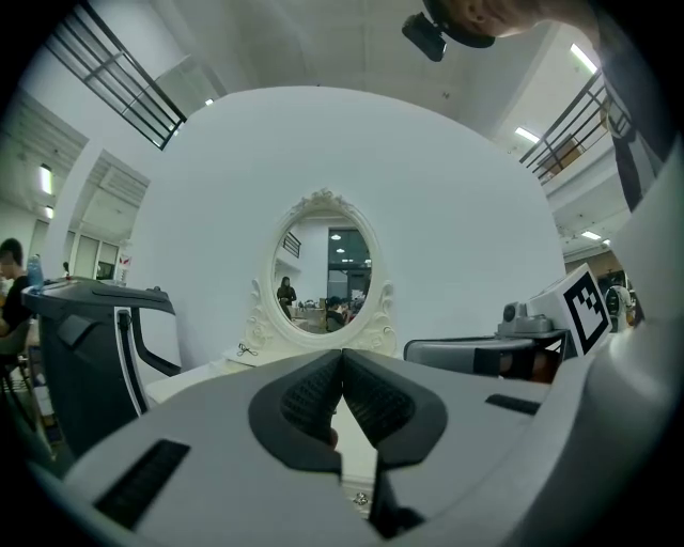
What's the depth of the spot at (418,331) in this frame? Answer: 0.611 meters from the camera.
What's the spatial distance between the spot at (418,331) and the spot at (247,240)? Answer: That's roughly 0.910 meters.
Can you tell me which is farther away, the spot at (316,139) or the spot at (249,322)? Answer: The spot at (316,139), it's more distant.
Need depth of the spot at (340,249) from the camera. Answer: 0.749 meters from the camera.
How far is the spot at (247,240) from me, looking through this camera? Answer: The spot at (247,240) sits about 0.759 meters away.
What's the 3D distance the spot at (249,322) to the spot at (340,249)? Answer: The distance is about 0.543 meters.
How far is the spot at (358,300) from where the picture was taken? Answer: Roughly 0.703 meters.
